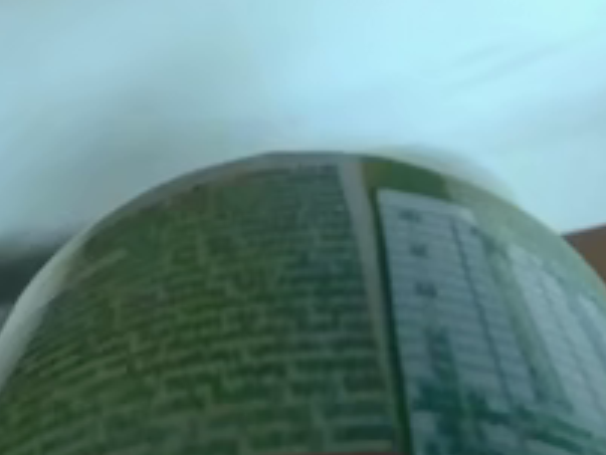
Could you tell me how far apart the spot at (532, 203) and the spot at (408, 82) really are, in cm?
Just about 16.3 centimetres.

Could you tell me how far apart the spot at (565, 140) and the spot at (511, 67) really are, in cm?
Just about 8.5 centimetres.

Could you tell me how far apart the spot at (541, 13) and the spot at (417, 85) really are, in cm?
Just about 9.3 centimetres.

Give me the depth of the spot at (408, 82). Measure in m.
Around 0.636 metres.

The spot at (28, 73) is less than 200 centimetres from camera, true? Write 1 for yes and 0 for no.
1

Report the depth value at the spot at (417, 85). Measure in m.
Looks like 0.639 metres.

